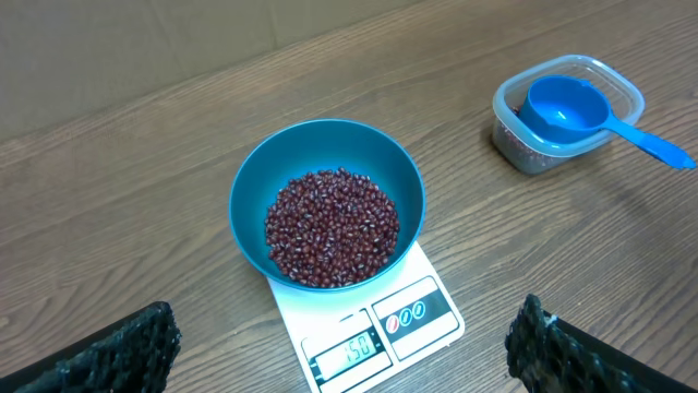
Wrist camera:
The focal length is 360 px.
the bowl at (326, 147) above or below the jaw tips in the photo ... Above.
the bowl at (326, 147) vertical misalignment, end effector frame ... Down by 4.3 centimeters.
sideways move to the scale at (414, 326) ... Right by 6.1 centimeters.
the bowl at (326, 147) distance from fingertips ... 28.6 centimeters.
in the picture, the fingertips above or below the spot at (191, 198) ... Below.
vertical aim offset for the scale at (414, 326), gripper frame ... Down by 18.2 centimeters.
